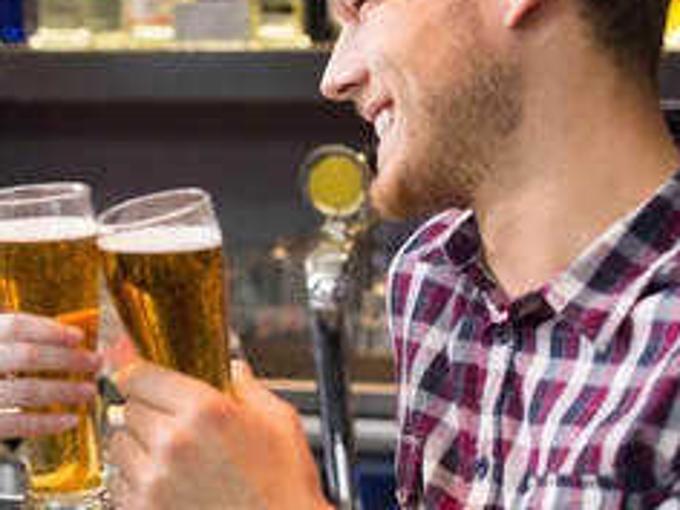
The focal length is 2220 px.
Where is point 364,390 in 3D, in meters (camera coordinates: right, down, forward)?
(0.04, 0.22, 3.69)

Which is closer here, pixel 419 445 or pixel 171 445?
pixel 171 445

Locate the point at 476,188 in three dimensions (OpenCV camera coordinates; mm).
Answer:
(85, -41, 1402)

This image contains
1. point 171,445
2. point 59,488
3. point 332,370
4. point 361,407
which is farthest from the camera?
point 361,407

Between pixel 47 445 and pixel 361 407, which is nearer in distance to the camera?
pixel 47 445

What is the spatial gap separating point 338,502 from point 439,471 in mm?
935

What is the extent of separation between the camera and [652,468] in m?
1.23

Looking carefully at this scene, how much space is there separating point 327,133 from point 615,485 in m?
3.01

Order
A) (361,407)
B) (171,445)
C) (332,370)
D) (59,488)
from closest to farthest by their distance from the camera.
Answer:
(171,445) < (59,488) < (332,370) < (361,407)

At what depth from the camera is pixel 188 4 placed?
3886 millimetres

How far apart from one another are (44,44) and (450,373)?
8.81 feet

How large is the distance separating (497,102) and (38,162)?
10.2 feet

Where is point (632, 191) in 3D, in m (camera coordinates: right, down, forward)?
(0.18, -0.04, 1.38)

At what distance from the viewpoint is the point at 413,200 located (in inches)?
55.0

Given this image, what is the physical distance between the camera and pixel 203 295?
120cm

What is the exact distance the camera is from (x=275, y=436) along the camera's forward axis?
120 cm

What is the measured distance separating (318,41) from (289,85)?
0.14 m

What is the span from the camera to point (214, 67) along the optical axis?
384cm

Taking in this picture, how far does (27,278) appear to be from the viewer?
4.15 feet

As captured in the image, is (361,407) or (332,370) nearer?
(332,370)

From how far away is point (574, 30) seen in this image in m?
1.37

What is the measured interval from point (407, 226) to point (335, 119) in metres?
0.24

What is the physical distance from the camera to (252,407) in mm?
1211
